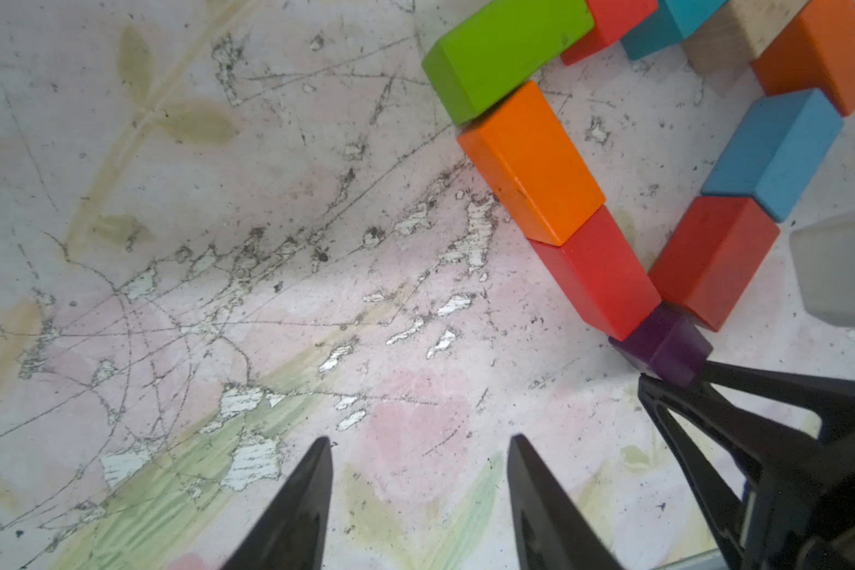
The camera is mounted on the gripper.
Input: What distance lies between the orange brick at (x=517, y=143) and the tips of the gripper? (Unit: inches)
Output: 4.4 in away.
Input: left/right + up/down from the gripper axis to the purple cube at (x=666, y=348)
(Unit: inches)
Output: The sideways and vertical offset from the gripper's axis to the purple cube at (x=666, y=348) is 4.8 in to the right and 1.3 in down.
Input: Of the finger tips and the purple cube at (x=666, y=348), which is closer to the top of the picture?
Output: The purple cube at (x=666, y=348) is closer to the top edge than the finger tips.
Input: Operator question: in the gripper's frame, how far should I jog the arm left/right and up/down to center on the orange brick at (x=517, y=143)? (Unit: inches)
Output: Move 1.5 in to the right and 2.3 in up.
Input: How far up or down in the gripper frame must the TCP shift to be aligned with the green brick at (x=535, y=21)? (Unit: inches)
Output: For the arm to point straight at the green brick at (x=535, y=21), its up/down shift in the tool frame is 3.9 in up.
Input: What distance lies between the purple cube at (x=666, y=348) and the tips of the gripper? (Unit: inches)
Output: 5.8 in away.
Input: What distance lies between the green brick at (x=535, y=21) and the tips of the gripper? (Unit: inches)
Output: 5.8 in away.
